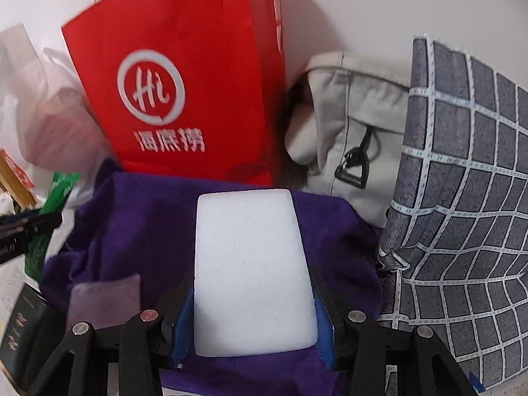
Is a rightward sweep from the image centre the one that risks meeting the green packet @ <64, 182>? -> No.
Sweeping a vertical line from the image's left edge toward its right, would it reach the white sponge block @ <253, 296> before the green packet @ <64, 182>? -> No.
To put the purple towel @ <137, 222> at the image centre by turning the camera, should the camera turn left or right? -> Left.
